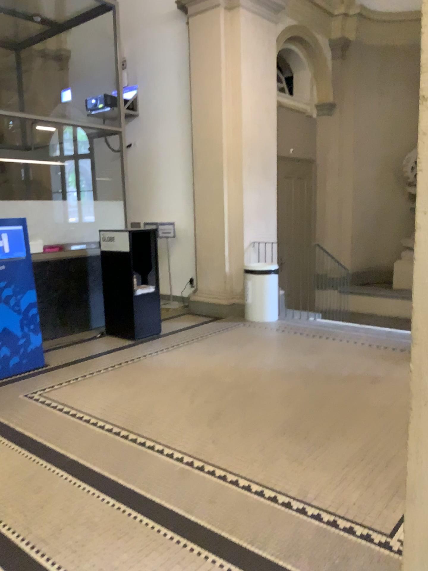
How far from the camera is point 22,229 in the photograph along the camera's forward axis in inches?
175

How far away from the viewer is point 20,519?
2.27 metres

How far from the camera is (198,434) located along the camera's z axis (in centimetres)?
309

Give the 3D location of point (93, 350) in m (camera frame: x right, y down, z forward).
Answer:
(-1.27, 0.69, 4.99)

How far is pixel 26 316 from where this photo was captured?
4.38 metres

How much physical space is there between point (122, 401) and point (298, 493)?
168 cm

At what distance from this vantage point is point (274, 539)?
2080 millimetres

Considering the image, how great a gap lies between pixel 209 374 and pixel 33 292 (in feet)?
6.53

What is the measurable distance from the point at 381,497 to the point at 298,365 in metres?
2.04

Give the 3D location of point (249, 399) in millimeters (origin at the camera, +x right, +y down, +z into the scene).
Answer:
(265, 879, 3641)

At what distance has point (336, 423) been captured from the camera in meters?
3.18

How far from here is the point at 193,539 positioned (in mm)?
2092

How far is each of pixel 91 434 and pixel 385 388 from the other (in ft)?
7.46

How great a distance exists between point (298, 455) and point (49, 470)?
1.43m

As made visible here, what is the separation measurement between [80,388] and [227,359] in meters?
1.40

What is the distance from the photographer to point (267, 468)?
105 inches

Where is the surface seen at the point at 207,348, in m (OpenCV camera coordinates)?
(-0.08, 0.67, 4.97)

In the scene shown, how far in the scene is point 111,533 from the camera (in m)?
2.16
